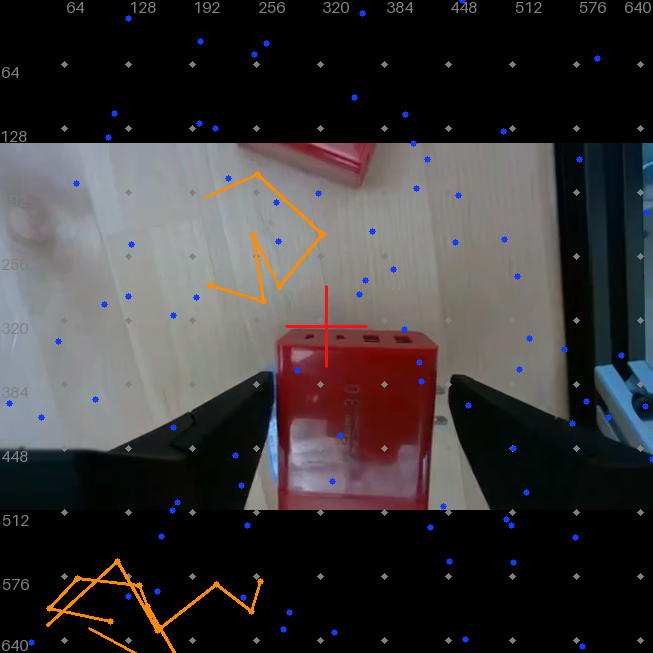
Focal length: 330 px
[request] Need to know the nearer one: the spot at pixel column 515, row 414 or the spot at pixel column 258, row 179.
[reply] the spot at pixel column 515, row 414
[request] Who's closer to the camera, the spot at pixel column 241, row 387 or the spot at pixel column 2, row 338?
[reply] the spot at pixel column 241, row 387
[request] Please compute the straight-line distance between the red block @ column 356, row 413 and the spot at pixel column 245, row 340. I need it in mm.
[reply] about 74 millimetres
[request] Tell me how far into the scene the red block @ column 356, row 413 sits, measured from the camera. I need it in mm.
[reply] about 93 millimetres
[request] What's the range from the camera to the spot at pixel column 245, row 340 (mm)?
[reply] about 148 millimetres
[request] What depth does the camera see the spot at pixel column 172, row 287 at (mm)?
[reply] about 146 millimetres
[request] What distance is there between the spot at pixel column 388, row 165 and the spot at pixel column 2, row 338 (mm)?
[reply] about 194 millimetres
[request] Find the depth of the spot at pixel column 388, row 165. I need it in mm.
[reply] about 132 millimetres
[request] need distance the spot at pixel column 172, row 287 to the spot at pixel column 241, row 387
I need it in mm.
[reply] about 79 millimetres
